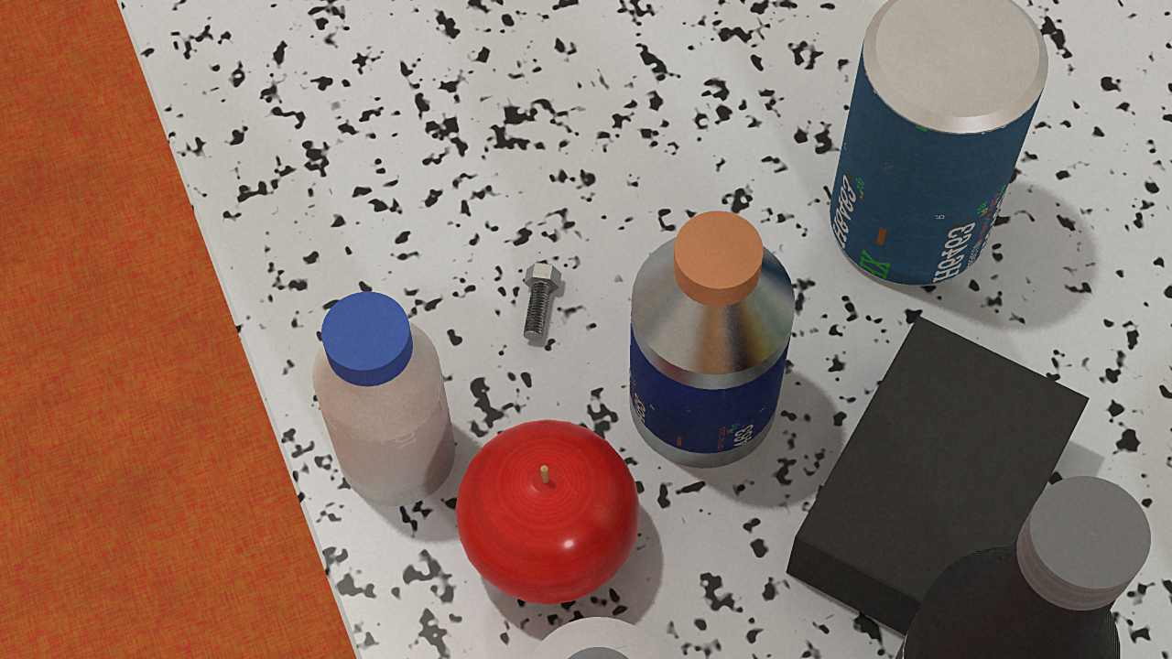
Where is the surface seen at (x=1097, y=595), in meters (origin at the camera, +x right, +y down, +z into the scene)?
(0.127, 0.066, 0.463)

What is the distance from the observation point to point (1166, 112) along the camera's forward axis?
0.79 m

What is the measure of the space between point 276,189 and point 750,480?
9.25 inches

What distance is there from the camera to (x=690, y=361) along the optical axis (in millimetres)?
646

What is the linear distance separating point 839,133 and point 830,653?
228 millimetres

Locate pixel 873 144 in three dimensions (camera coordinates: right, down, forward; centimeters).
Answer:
(10.6, -6.8, 68.4)

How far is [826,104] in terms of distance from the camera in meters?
0.80

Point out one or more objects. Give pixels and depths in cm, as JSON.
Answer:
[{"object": "bolt", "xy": [539, 297], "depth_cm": 74.8}, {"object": "box", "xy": [932, 473], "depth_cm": 67.8}]

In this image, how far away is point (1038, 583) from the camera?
1.547 ft

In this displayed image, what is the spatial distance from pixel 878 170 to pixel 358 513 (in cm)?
23.7

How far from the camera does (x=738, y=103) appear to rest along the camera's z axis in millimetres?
799

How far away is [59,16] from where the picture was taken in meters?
1.78

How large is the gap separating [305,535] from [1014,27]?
1.00 m

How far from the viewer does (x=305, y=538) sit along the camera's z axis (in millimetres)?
1543

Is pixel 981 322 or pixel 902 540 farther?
pixel 981 322

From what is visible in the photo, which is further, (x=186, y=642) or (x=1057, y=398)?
(x=186, y=642)

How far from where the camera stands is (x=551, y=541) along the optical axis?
651 millimetres

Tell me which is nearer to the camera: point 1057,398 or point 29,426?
point 1057,398
